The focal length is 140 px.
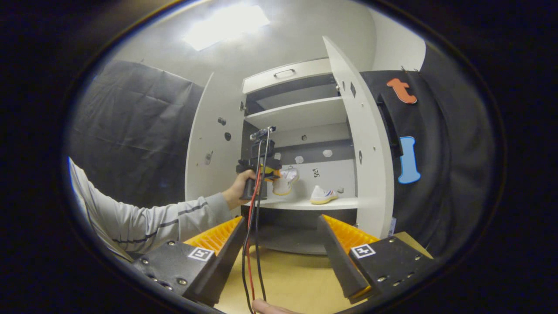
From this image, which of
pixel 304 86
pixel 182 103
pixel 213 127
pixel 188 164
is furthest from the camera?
pixel 182 103

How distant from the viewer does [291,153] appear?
80.3 cm

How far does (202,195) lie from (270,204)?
0.25 metres

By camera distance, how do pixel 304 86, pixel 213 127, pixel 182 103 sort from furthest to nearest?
pixel 182 103
pixel 304 86
pixel 213 127

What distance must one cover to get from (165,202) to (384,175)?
1248 millimetres

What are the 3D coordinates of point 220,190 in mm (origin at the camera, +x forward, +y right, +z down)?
(467, -216, 126)

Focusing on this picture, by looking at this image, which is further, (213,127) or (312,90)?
(312,90)

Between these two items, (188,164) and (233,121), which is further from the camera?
(233,121)

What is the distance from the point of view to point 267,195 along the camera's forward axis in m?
0.81

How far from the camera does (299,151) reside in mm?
787

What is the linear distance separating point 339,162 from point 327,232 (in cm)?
64.2

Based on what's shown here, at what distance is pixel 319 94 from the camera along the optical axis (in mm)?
667

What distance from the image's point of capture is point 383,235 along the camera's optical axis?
14.2cm

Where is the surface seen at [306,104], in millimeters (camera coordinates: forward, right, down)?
(535, 111, -269)

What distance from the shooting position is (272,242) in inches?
19.60

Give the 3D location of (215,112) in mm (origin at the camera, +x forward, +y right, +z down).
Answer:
(473, -250, -212)

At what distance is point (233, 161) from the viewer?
1.796ft

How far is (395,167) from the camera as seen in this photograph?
0.63m

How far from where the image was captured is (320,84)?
1.908ft

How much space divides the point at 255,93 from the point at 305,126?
13.80 inches

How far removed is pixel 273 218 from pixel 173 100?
3.689 ft

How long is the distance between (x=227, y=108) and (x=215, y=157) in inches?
9.92

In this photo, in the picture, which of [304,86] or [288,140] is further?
[288,140]
